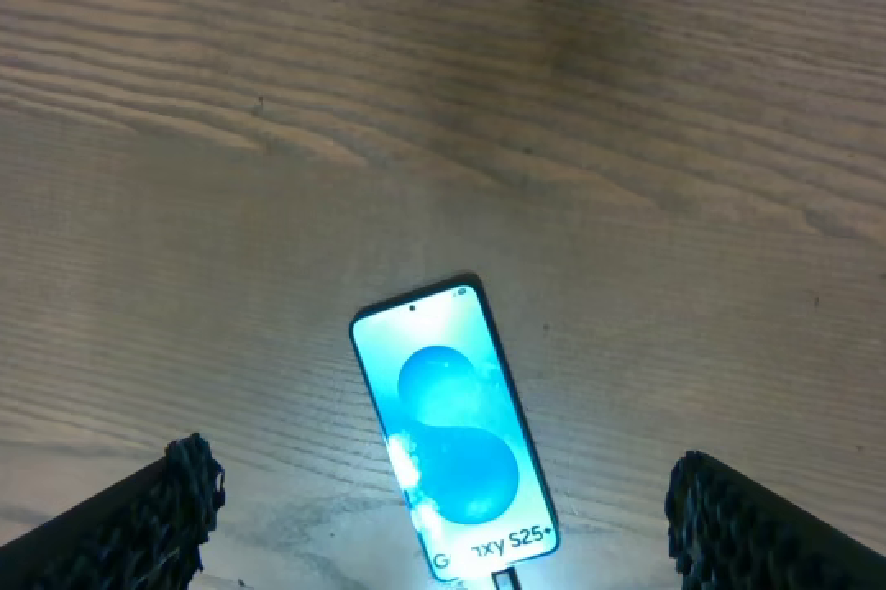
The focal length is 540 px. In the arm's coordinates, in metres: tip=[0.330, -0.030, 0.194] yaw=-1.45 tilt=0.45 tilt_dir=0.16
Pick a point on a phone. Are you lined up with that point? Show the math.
Phone: at (432, 361)
Spot straight below the gripper: (448, 354)
Offset right in the picture: about -0.009 m
Offset up in the picture: about -0.004 m
Picture right, in the arm's axes = (cos(yaw), sin(yaw)) = (cos(-1.45), sin(-1.45)) = (0.121, -0.993)
Picture up, in the arm's axes = (-sin(yaw), cos(yaw)) = (0.993, 0.121)
Move = offset right * picture right + offset up * picture up = -0.009 * (0.121, -0.993) + (-0.004) * (0.993, 0.121) = (-0.005, 0.008) m
Target = tip + move = (0.330, -0.030) + (-0.005, 0.008) = (0.325, -0.022) m
Length of the move = sqrt((-0.005)^2 + 0.008^2) = 0.009 m
Lined up (within 0.02 m)? 0.009 < 0.02, so yes
